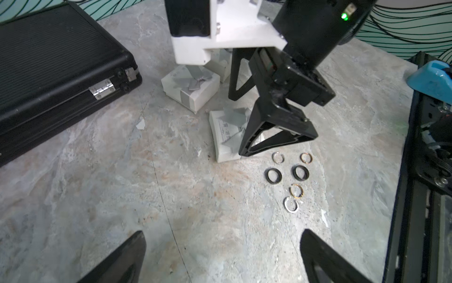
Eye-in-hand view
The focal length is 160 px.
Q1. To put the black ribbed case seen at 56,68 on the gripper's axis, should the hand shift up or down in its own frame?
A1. up

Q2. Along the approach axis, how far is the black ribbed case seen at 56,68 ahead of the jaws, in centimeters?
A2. 19 centimeters

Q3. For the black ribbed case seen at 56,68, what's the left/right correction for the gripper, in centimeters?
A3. 25 centimeters to the left

